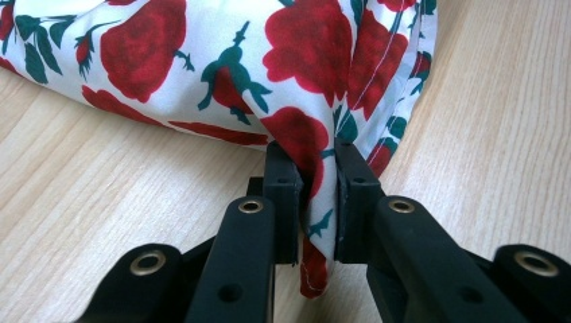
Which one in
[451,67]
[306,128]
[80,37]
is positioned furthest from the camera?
[451,67]

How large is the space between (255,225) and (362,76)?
71mm

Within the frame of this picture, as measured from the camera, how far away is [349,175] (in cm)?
7.8

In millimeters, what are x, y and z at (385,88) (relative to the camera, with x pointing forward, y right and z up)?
(109, 37, 28)

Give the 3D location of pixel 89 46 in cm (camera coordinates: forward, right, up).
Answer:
(10.4, -7.1, 4.2)

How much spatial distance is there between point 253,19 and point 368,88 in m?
0.047

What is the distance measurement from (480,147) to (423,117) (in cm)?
2.5

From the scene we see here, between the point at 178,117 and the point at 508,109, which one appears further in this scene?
the point at 508,109

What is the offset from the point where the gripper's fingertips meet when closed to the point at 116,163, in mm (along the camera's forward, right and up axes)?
(8, -79, 1)

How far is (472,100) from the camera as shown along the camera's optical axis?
12.9cm

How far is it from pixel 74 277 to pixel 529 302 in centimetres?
12.7

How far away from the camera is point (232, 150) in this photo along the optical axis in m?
0.118

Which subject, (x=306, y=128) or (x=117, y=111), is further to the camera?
(x=117, y=111)

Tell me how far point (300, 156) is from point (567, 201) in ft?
0.337

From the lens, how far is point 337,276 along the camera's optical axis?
0.096 meters

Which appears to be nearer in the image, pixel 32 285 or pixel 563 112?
pixel 32 285

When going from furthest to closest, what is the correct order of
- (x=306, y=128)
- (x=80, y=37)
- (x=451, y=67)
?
(x=451, y=67) → (x=80, y=37) → (x=306, y=128)

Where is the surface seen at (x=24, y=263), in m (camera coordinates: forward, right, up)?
(0.103, -0.092, -0.036)

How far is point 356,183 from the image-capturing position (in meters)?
0.075

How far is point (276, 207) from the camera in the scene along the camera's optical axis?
0.077 m

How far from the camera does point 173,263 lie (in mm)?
59

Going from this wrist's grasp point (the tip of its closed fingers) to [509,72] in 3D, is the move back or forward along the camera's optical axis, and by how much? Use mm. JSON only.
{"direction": "forward", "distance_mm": 24}

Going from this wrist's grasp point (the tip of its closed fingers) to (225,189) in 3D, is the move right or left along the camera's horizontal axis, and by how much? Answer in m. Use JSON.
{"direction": "left", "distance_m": 0.033}

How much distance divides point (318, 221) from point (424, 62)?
9.1 centimetres

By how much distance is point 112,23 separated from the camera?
0.104 meters

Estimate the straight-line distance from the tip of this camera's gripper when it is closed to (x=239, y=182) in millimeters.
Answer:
29

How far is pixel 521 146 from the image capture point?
0.387 ft
